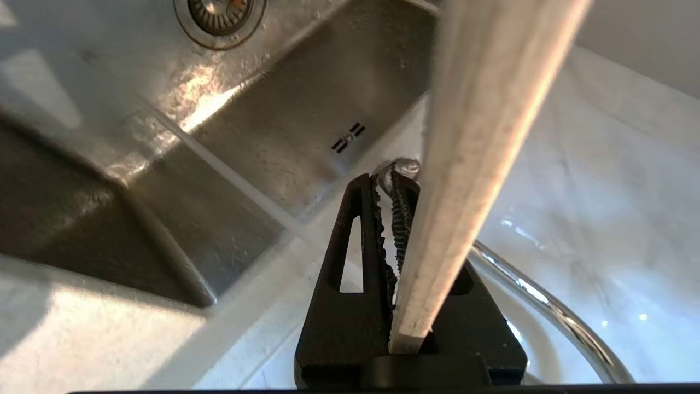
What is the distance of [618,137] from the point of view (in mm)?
510

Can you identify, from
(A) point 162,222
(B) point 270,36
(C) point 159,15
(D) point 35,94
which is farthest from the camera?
(B) point 270,36

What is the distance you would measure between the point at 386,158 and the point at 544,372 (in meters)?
0.307

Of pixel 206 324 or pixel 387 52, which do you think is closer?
pixel 206 324

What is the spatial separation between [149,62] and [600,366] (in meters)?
0.541

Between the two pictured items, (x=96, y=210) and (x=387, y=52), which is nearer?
(x=96, y=210)

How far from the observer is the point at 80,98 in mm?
349

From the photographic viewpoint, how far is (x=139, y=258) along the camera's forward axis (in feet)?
1.086

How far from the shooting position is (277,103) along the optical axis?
469 mm

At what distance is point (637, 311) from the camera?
16.19 inches

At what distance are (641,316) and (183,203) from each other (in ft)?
1.841

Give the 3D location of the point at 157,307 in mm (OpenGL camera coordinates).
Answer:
(-153, -88, -283)

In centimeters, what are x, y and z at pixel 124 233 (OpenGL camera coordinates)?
(-22.9, -3.6, -36.0)

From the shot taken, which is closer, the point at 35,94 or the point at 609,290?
the point at 35,94

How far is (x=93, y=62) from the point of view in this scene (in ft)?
1.113

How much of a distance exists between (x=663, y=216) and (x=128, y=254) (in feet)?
2.064

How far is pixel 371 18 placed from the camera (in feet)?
1.678

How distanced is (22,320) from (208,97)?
1.066ft

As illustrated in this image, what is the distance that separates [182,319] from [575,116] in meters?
0.590

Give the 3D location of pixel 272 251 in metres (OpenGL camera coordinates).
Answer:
(-0.085, -0.060, -0.395)

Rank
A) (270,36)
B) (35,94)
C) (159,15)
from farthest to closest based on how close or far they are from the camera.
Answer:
(270,36), (159,15), (35,94)

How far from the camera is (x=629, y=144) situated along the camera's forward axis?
0.504m

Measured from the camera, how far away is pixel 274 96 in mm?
473
